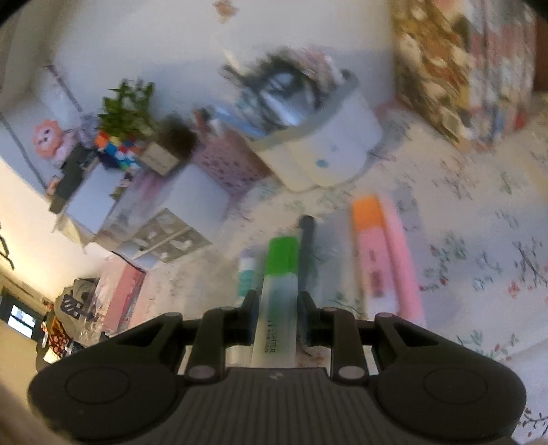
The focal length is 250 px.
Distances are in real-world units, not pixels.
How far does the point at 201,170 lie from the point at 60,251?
0.98 meters

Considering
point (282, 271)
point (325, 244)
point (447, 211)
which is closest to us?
point (282, 271)

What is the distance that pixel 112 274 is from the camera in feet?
2.13

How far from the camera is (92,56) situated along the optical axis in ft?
0.85

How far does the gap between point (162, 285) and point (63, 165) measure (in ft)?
0.97

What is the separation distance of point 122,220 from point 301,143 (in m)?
0.29

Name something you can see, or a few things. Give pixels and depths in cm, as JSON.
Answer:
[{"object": "green-capped highlighter", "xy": [279, 291], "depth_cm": 13.8}]

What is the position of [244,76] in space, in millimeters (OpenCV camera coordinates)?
(-32, -163, 221)

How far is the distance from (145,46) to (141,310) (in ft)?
1.49

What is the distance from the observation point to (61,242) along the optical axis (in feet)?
2.50

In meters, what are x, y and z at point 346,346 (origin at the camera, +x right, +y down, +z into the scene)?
(0.021, 0.032, 0.069)

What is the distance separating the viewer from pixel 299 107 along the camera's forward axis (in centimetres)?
22.8

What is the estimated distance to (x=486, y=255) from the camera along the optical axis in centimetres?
13.6

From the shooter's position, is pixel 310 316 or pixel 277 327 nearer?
pixel 310 316

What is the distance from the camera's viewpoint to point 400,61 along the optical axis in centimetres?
24.3

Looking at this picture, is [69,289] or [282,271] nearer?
[282,271]

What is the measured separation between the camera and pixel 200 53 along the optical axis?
0.28 meters

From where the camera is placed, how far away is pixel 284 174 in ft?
0.96
